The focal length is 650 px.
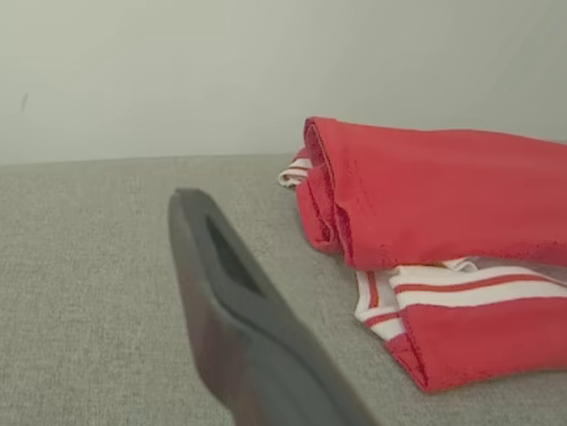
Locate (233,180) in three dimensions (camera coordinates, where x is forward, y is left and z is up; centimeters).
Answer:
(43.7, 3.3, 2.1)

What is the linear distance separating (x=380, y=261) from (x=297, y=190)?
0.265ft

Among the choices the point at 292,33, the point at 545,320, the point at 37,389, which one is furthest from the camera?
the point at 292,33

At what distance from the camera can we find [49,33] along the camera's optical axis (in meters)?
0.559

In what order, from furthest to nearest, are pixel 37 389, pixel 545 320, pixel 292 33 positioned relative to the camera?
pixel 292 33, pixel 545 320, pixel 37 389

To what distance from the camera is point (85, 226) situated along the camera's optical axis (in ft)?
1.195

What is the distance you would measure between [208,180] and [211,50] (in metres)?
0.209

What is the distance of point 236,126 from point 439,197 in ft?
1.026

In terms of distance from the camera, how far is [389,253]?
1.068ft

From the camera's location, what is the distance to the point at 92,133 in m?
0.612

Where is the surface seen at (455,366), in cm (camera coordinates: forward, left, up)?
(28.4, -6.2, -5.9)

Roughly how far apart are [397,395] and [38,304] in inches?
6.22

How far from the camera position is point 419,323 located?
11.53 inches

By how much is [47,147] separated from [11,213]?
25.2cm

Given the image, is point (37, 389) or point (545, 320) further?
point (545, 320)

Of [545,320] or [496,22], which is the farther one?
[496,22]

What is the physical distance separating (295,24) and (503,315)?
373 millimetres

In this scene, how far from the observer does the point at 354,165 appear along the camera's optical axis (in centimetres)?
37.4

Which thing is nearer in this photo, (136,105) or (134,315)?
(134,315)

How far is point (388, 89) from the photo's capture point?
0.652m

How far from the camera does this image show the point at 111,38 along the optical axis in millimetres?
575

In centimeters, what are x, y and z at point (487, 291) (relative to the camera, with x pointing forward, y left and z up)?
(31.3, -8.1, -3.3)

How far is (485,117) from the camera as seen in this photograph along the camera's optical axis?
683 mm
